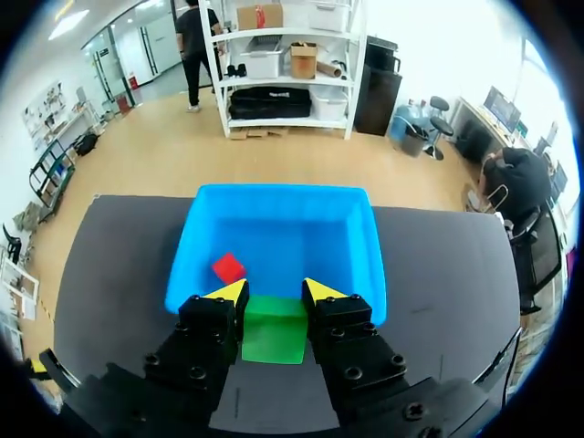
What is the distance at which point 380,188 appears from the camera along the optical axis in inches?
51.33

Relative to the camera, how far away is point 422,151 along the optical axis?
159.6 centimetres

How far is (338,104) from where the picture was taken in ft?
4.519

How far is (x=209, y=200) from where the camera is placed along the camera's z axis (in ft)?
0.841

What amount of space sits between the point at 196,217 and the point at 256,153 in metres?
1.395

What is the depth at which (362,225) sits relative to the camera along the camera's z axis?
22.3cm

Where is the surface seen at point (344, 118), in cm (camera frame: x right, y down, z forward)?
(56.2, -85.6, 153.1)

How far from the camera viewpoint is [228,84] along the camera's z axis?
1227mm

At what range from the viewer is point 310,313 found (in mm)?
89

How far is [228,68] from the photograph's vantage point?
4.047 feet

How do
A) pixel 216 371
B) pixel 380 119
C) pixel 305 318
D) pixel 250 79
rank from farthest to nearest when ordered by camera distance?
1. pixel 380 119
2. pixel 250 79
3. pixel 305 318
4. pixel 216 371

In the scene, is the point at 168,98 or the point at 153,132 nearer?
the point at 153,132

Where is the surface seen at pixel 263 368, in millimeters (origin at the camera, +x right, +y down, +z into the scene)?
(-23, 190, 179)

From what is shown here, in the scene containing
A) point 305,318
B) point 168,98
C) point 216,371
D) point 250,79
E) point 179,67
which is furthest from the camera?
point 168,98

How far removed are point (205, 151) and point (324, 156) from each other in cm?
104.4

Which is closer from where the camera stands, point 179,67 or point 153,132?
point 153,132

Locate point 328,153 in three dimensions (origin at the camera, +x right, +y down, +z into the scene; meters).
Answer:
(0.378, -0.489, 1.513)

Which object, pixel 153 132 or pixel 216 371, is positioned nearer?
pixel 216 371

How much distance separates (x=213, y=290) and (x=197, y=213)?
107 millimetres

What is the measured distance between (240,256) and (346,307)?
20.6cm

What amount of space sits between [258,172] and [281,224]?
1174mm

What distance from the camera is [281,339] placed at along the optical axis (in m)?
0.090

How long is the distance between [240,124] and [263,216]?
5.095 feet
